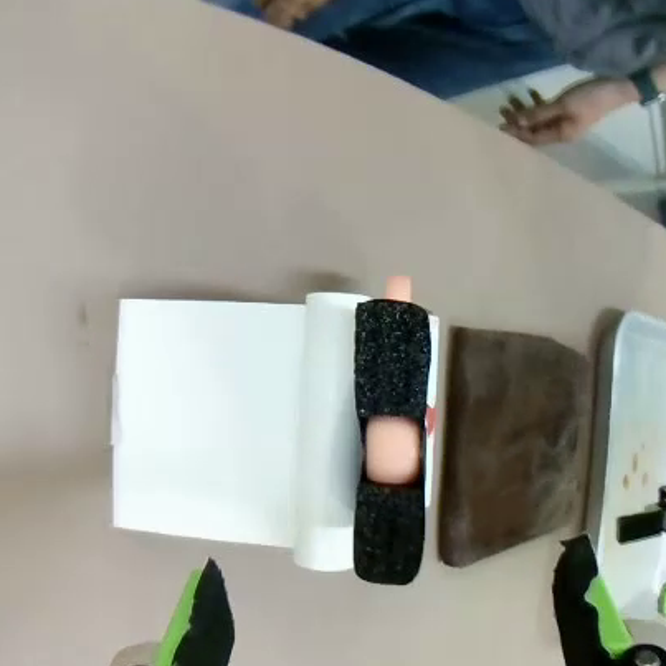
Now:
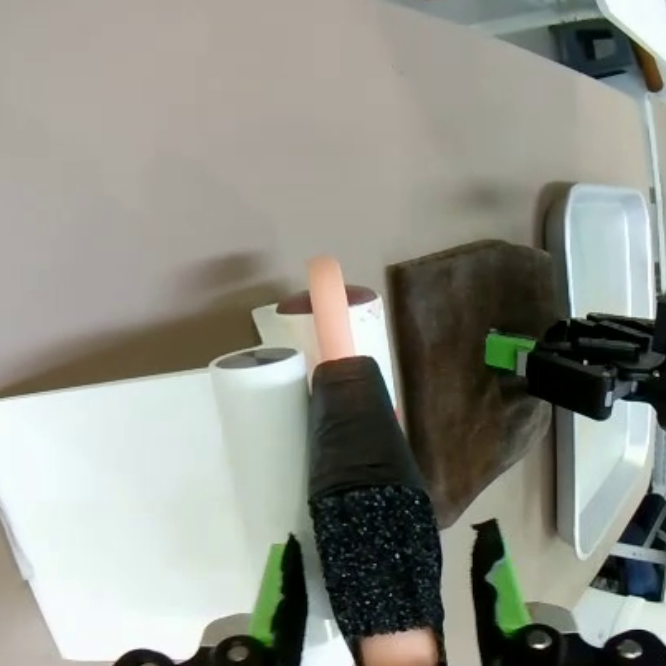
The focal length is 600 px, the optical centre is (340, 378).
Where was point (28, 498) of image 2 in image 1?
[140, 377]
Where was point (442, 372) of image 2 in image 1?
[482, 427]
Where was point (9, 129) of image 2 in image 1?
[198, 132]
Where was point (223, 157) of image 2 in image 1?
[339, 201]
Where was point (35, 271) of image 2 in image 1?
[192, 231]
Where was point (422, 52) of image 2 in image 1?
[508, 168]
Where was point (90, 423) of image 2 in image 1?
[207, 328]
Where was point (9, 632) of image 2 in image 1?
[81, 484]
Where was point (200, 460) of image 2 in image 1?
[279, 366]
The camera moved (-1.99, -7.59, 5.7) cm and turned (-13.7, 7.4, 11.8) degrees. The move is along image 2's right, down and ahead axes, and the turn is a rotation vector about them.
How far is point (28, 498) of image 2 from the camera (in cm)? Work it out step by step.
Same point in image 1: (140, 377)
Lens distortion: too large to triangulate
Depth ≈ 17.5 cm
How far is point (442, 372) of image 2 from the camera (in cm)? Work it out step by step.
Same point in image 1: (482, 427)
Lens distortion: small
Corrected for the turn = (482, 427) rotated by (13.7, -7.4, -11.8) degrees = (396, 262)
Parallax in y = 262 − 372 = -110 px
Pixels from centre = 262 − 378 = -116 px
Depth = (focal length × move down − pixels from centre × move ahead) / parallax = (600 × (-7.59) − (-116) × 5.7) / (-110) = (-4554 − (-661.2)) / (-110) = -3892.8 / (-110) = 35.4 cm
